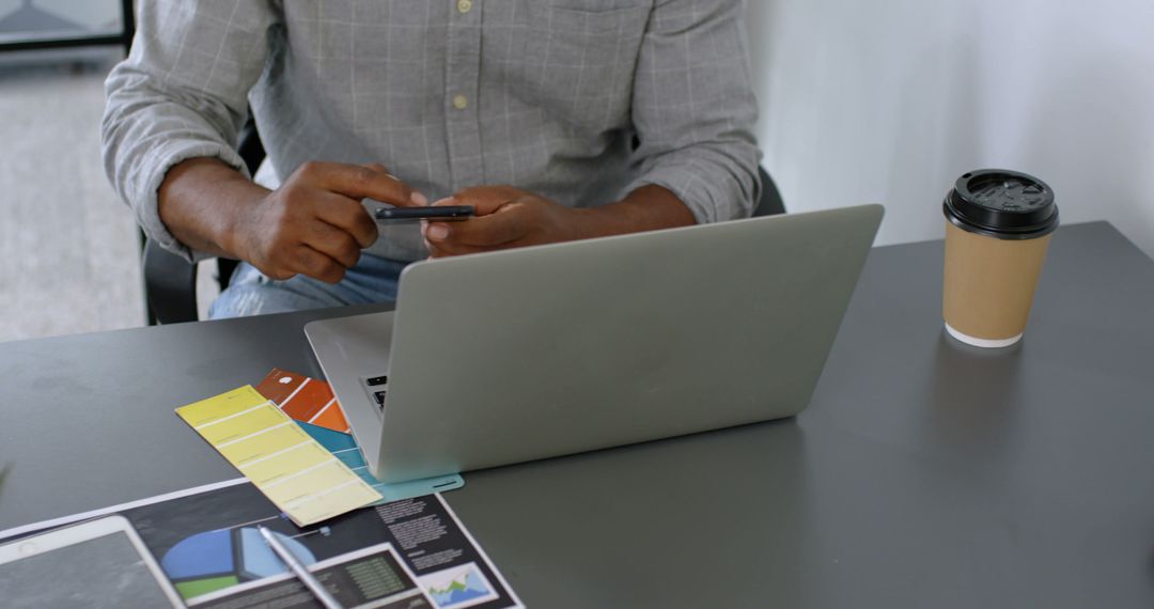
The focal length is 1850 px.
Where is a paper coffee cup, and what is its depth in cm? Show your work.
Pixel: (995, 252)
Endpoints: (979, 345), (1009, 172)
Size in pixels = √((1009 − 979)² + (345 − 172)²) = 176 px
Real size ≈ 13.3 cm
Depth = focal length × real size / size in pixels = 1850 × 13.3 / 176 = 139.8 cm
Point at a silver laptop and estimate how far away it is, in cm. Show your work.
Pixel: (595, 344)
Endpoints: (337, 394), (854, 284)
Size in pixels = √((854 − 337)² + (394 − 284)²) = 529 px
Real size ≈ 34.5 cm
Depth = focal length × real size / size in pixels = 1850 × 34.5 / 529 = 120.7 cm
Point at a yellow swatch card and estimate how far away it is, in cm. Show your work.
Pixel: (278, 457)
Endpoints: (198, 402), (355, 508)
Size in pixels = √((355 − 198)² + (508 − 402)²) = 189 px
Real size ≈ 12.7 cm
Depth = focal length × real size / size in pixels = 1850 × 12.7 / 189 = 124.3 cm
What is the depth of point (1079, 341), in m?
1.43
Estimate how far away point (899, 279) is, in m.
1.51
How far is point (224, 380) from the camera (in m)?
1.32
